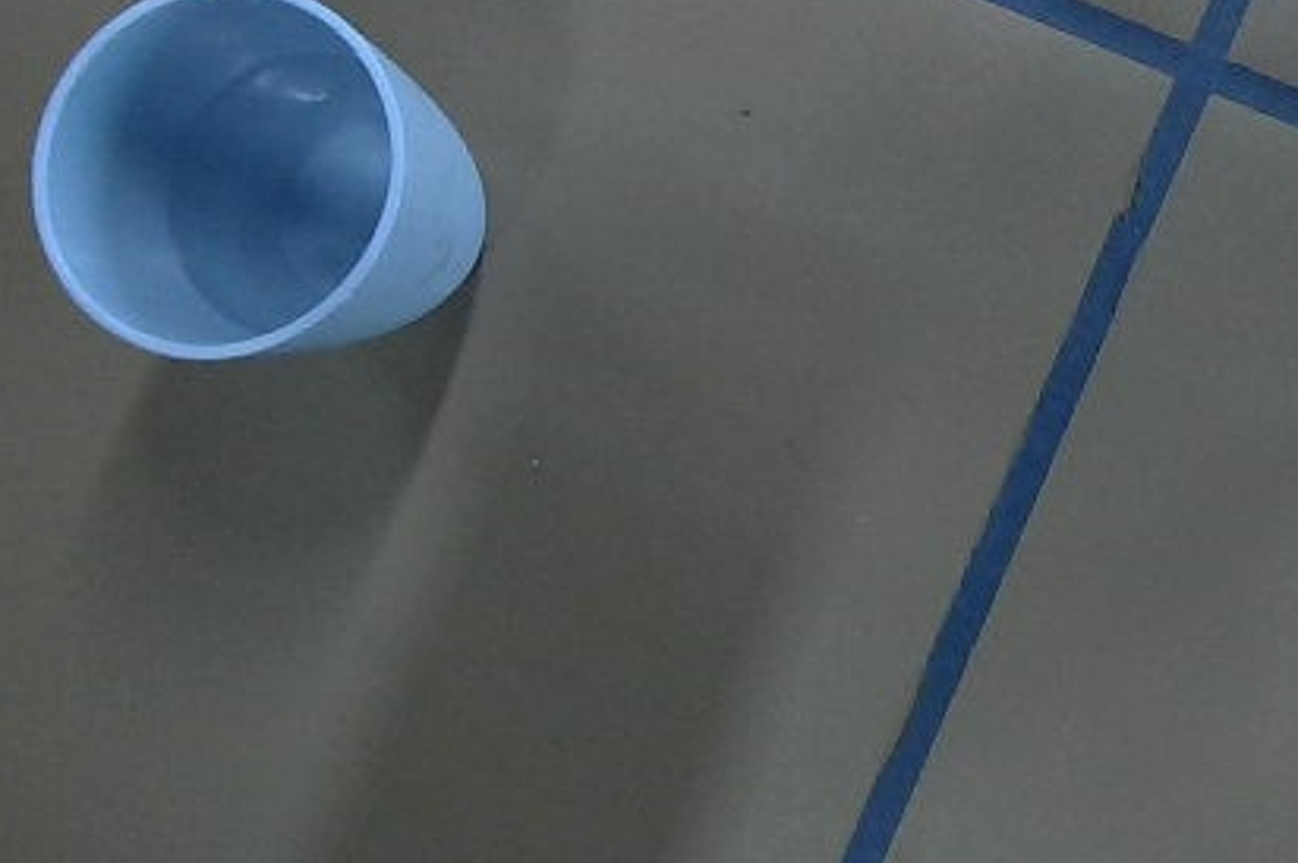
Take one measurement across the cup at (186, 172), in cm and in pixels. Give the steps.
Real size ≈ 9.0 cm
Edge pixels: (32, 192), (460, 139)
Apparent size = √((460 - 32)² + (192 - 139)²) = 431 px
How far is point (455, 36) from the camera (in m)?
0.408
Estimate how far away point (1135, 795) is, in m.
0.379
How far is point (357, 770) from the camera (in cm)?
38.8
